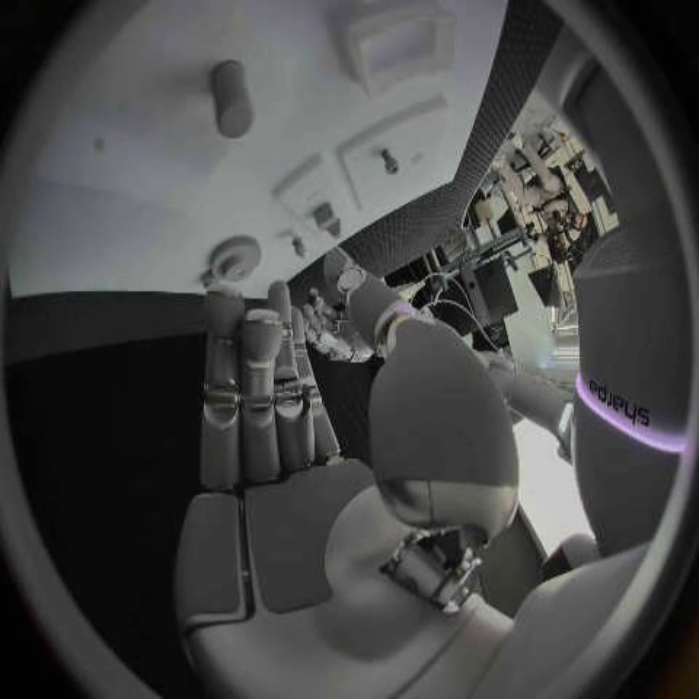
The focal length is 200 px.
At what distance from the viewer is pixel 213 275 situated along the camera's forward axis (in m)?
0.192

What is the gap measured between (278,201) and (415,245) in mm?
439

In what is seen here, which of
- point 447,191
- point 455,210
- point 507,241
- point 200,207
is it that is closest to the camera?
point 200,207

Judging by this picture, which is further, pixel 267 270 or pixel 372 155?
pixel 267 270

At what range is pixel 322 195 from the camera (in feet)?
0.599

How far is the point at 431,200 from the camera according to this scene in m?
0.291

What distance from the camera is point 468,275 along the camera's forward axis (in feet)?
3.308

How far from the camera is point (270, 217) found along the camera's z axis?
0.177 m

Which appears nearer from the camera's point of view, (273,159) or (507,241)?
(273,159)

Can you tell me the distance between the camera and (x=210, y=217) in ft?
0.430

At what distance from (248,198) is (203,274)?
0.104m

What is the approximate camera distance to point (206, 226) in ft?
0.445

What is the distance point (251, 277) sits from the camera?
0.862ft

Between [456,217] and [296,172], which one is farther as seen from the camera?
[456,217]

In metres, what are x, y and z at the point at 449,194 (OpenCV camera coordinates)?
(0.195, -0.231, 0.290)

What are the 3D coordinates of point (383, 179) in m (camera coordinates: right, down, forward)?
(0.046, -0.162, 0.197)

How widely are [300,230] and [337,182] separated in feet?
0.237

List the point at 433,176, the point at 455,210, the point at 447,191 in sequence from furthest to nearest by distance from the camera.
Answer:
the point at 455,210 → the point at 447,191 → the point at 433,176

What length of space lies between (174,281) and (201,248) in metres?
0.055

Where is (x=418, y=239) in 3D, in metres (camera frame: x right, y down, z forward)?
(0.195, -0.231, 0.462)

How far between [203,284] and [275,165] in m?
0.147

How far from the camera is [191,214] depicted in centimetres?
11.4

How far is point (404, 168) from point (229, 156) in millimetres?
186
